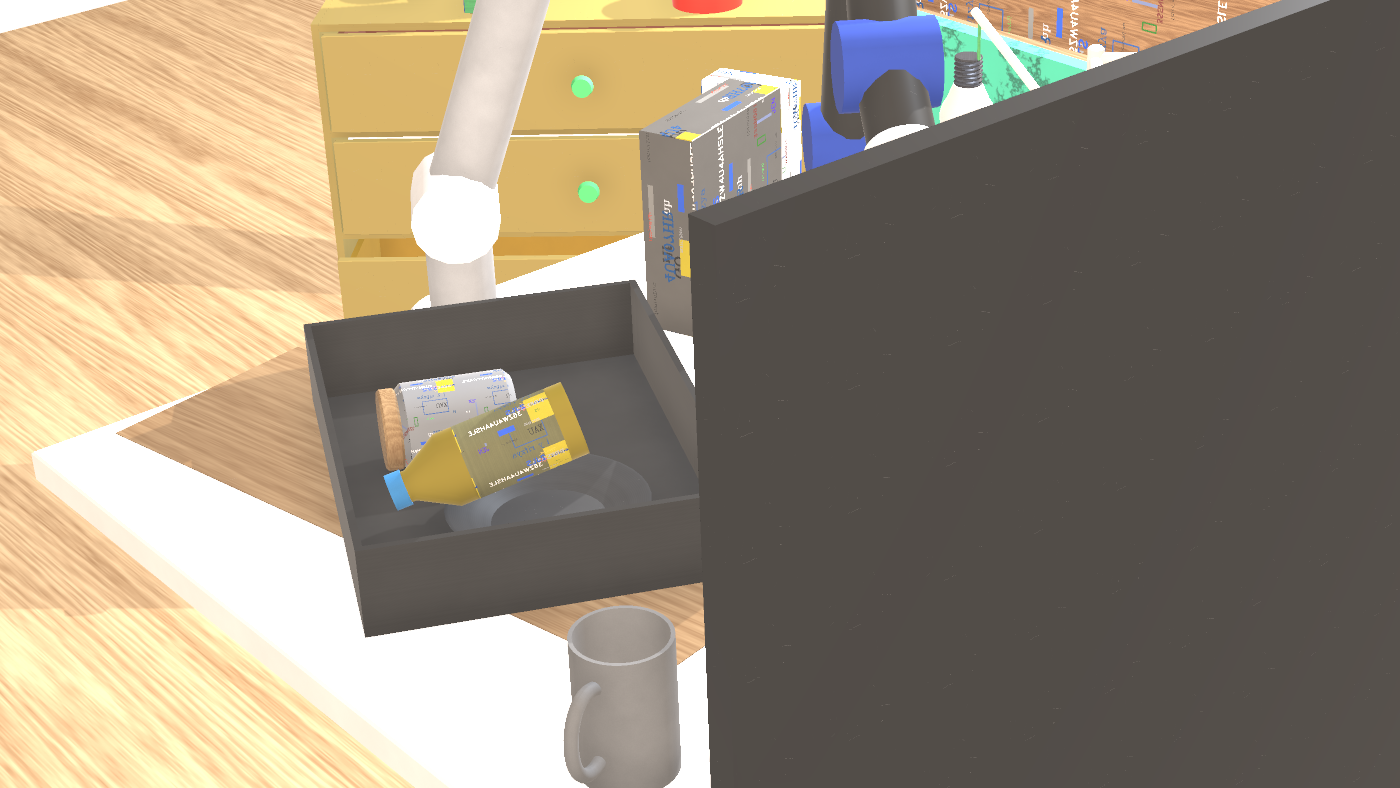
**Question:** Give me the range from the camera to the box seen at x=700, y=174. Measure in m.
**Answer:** 2.05

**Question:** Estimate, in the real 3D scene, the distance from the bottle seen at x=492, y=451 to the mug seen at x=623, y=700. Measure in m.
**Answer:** 0.36

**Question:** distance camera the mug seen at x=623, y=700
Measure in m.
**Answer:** 1.47

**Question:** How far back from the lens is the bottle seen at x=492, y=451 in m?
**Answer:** 1.78

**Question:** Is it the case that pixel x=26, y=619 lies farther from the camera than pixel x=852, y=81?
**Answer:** yes

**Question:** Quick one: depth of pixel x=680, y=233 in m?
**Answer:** 2.07

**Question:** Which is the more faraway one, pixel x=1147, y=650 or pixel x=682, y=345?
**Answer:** pixel x=682, y=345

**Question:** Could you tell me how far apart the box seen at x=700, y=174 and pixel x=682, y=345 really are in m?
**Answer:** 0.16

